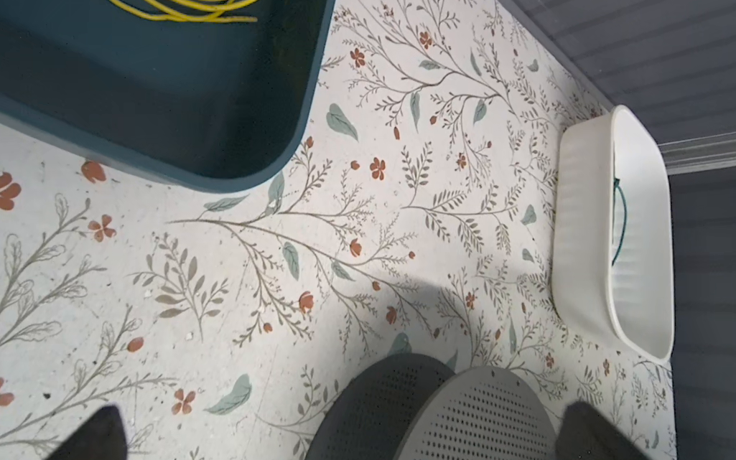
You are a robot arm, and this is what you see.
**What is the distance between the camera and point x=199, y=224?
[a] 0.508 m
[b] 0.073 m
[c] 0.266 m
[d] 0.140 m**
[c] 0.266 m

**How much distance lies between point x=199, y=224 and point x=715, y=384, point to point?
[a] 3.232 m
[b] 6.538 m
[c] 0.790 m
[d] 1.598 m**
[c] 0.790 m

**Which is closer to where the photo was taken from, point x=551, y=362 or point x=278, y=208?
[a] point x=278, y=208
[b] point x=551, y=362**
[a] point x=278, y=208

**I need the depth offset of point x=715, y=384 relative to point x=271, y=35, please.
[a] 0.222 m
[b] 0.472 m**
[b] 0.472 m

**Of the two, point x=602, y=332 and point x=199, y=367, which is closest to the camera?
[a] point x=602, y=332
[b] point x=199, y=367**
[b] point x=199, y=367

